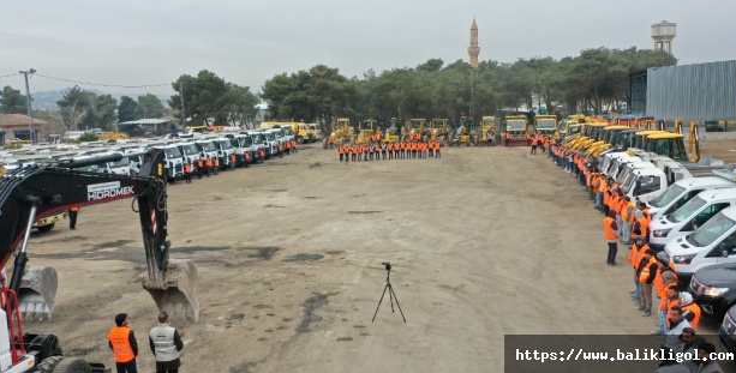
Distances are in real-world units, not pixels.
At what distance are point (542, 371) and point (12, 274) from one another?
695 cm

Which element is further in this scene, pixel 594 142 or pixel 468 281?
pixel 594 142

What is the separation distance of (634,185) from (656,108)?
25946 mm

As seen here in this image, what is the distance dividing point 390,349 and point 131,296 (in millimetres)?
6287

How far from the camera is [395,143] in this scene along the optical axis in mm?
42820

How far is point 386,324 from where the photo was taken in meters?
10.8

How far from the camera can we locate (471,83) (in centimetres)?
6627

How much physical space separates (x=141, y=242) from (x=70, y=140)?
4528cm

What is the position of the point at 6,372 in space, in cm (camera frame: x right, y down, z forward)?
(-381, 196, 651)

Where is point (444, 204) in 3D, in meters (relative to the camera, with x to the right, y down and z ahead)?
(2.90, 0.68, 23.34)

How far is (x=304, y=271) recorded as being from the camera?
14347 mm

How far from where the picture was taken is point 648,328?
33.6ft

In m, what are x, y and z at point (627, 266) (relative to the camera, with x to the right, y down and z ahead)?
(5.89, 1.83, 14.01)

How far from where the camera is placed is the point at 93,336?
10.7 m

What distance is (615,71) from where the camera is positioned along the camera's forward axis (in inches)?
2577

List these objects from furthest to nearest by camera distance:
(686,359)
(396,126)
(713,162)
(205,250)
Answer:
(396,126) > (713,162) > (205,250) > (686,359)

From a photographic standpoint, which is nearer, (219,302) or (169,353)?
(169,353)

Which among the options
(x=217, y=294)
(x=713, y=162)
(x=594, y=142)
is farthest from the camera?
(x=594, y=142)

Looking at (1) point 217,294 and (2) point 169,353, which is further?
(1) point 217,294

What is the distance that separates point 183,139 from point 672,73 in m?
30.3

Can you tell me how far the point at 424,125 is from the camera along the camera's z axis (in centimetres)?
6270

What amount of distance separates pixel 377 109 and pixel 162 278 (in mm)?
67817

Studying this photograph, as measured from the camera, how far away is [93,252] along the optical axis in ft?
57.5
